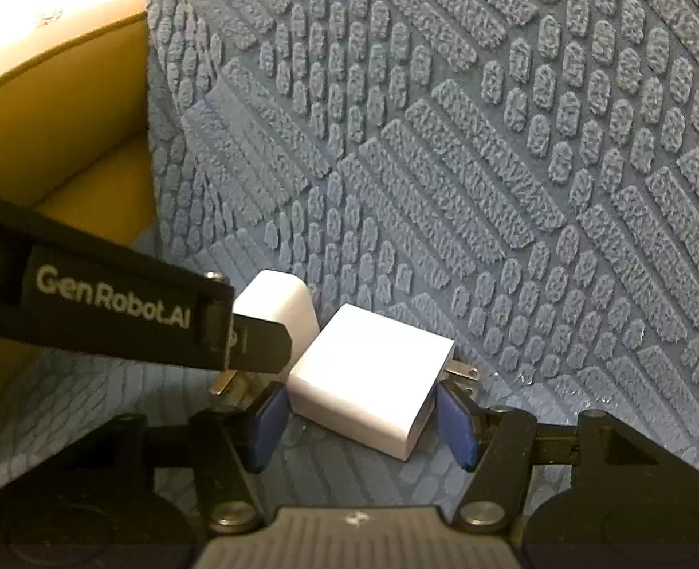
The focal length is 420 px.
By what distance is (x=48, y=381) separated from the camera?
6.77 inches

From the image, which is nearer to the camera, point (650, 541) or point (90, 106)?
point (650, 541)

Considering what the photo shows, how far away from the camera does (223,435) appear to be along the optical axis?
0.262 feet

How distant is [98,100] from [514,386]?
0.753 ft

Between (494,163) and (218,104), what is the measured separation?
118 millimetres

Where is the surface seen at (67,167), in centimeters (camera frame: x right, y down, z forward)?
(-14.1, -5.8, 17.2)

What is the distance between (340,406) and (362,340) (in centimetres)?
2.8

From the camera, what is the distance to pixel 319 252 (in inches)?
7.00

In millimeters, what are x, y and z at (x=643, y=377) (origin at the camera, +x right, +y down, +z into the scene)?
(108, 34, 126)

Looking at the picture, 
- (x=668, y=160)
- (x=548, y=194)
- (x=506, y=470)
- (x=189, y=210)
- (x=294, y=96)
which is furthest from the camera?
(x=189, y=210)

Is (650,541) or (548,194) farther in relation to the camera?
(548,194)

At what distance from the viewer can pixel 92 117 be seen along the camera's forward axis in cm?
16.9

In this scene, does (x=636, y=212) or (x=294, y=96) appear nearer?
(x=636, y=212)

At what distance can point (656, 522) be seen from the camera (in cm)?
4.3

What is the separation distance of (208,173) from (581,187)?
0.157 metres

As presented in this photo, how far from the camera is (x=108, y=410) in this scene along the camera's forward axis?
0.165 metres

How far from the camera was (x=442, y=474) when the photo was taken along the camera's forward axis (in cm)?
14.4

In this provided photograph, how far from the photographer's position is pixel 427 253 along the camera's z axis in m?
0.152

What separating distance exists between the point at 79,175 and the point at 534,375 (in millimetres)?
234

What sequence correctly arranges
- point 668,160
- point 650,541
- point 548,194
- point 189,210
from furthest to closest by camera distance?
point 189,210 → point 548,194 → point 668,160 → point 650,541

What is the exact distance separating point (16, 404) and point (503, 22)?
0.854 ft

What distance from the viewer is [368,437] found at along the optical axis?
0.148 m

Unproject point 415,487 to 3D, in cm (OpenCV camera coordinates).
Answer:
(2.4, 7.4, 14.1)
